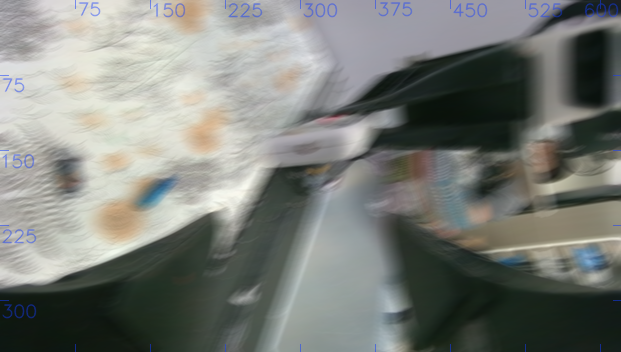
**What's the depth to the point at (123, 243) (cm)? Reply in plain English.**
Its depth is about 28.7 centimeters.

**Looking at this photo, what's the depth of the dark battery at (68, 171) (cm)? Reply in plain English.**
That's 25.7 centimeters.

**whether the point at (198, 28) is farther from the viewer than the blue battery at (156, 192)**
yes

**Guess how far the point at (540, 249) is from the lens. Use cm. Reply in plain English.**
The depth is 388.7 centimeters.

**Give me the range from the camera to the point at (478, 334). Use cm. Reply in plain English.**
Looks like 6.9 centimeters.

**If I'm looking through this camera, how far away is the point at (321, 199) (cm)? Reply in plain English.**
60.8 centimeters from the camera.

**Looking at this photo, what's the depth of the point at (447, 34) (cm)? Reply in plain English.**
Looks like 71.1 centimeters.

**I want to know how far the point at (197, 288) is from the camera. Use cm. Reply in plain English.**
11.0 centimeters.

